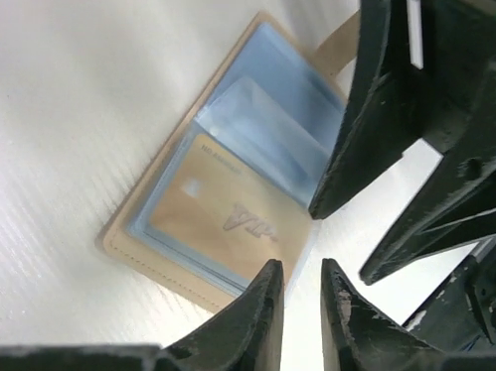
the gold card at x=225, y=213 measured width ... 2.1 inches.
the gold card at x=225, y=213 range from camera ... 8.8 inches.
